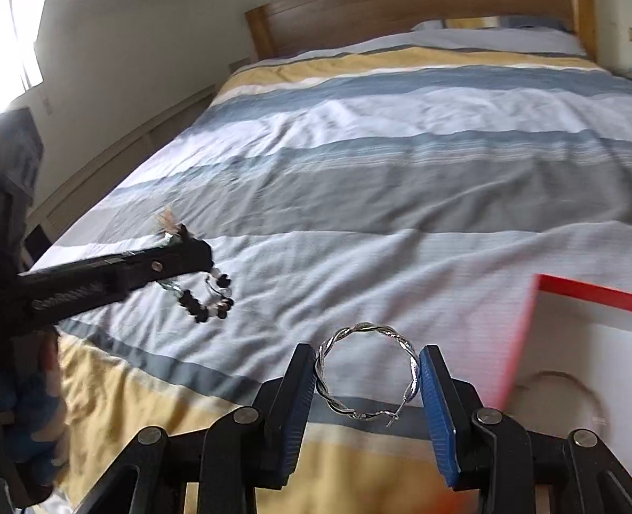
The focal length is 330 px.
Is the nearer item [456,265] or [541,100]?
[456,265]

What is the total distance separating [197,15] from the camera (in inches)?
63.67

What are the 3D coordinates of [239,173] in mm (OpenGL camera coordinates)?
(-144, 154, -589)

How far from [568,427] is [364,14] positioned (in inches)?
71.20

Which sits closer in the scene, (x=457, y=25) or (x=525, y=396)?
(x=525, y=396)

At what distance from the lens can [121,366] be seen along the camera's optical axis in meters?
0.305

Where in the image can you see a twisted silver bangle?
(366,372)

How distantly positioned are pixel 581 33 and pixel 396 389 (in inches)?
70.97

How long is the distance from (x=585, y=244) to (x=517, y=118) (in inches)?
14.10

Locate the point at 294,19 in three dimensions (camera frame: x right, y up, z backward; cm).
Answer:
(-17.8, 131.5, -148.7)

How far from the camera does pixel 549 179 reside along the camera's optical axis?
12.11 inches

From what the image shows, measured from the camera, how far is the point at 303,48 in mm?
1583

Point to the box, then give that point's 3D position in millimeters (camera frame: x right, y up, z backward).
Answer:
(626, 302), at (207, -30, -146)

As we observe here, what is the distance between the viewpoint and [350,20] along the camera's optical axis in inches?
54.75

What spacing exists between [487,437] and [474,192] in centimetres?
32.1

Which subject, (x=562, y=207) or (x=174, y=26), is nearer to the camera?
(x=562, y=207)

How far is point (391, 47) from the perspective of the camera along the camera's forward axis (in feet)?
3.746

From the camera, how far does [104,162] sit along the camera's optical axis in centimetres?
137.7

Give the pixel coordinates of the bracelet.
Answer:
[207, 307]

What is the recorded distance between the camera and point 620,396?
0.130 meters
